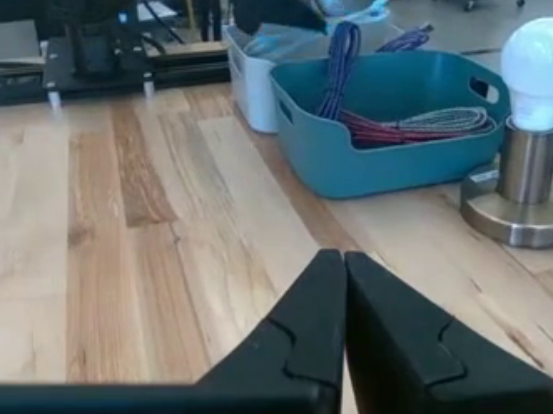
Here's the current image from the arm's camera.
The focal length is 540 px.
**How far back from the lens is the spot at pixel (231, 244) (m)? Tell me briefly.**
The spot at pixel (231, 244) is at a depth of 0.404 metres.

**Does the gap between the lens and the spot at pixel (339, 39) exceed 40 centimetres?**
Yes

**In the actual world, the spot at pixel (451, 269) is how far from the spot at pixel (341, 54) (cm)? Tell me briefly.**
distance from the spot at pixel (451, 269) to the spot at pixel (341, 54) is roughly 23.4 centimetres

